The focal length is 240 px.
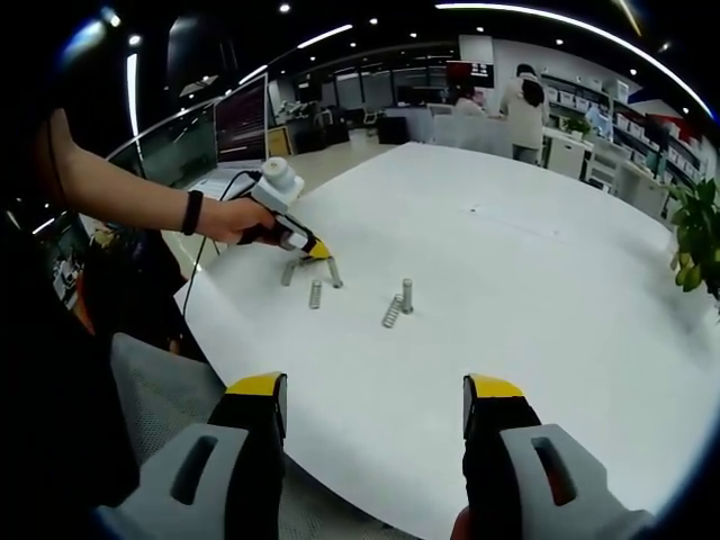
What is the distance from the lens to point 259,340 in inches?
12.78

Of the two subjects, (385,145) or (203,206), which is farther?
(385,145)

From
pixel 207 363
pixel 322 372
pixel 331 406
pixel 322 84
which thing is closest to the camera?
pixel 331 406

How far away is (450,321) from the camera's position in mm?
310

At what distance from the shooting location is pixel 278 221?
343 mm

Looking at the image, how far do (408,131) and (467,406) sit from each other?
4.875 m

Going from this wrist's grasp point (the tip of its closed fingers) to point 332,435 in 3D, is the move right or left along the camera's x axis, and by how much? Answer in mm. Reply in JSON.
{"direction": "left", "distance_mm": 45}

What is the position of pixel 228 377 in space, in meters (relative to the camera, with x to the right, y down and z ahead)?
(-0.204, 0.149, 0.279)

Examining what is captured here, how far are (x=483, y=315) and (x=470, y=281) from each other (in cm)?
6.8

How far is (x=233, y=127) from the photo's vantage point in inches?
19.74

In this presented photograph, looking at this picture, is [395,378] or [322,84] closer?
[395,378]

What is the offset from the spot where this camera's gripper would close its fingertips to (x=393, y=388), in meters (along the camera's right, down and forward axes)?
(0.023, 0.070, 0.128)

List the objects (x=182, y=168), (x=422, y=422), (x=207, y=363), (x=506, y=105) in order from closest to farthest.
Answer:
(x=422, y=422), (x=207, y=363), (x=506, y=105), (x=182, y=168)

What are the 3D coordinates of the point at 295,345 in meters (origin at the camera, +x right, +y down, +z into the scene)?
(-0.104, 0.100, 0.313)

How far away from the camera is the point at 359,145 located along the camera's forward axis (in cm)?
430.4

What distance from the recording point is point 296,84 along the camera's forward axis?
405.9cm

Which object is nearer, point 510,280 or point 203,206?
point 203,206

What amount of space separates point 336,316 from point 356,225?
9.76 inches

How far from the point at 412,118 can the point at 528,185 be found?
4.207m

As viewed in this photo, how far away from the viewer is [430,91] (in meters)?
3.908

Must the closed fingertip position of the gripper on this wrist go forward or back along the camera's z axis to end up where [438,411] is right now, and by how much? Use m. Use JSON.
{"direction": "forward", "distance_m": 0.099}

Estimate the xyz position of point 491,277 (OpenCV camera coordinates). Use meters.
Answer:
(0.201, 0.004, 0.358)

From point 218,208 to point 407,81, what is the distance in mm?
5536

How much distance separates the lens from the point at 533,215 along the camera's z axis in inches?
18.97

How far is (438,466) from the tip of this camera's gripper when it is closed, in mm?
158

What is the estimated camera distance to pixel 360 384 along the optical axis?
10.33 inches

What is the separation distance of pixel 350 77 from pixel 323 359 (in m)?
5.855
